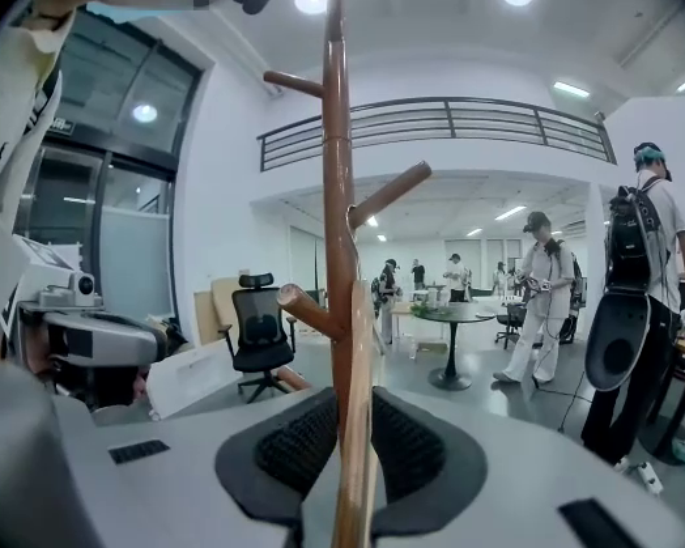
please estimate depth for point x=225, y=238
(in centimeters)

~273.3 centimeters

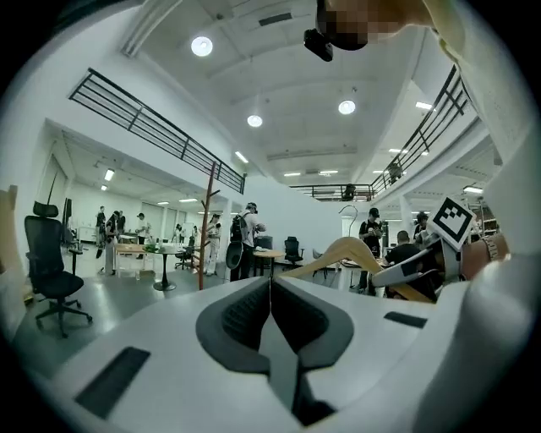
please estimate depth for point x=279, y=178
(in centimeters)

~988.0 centimeters

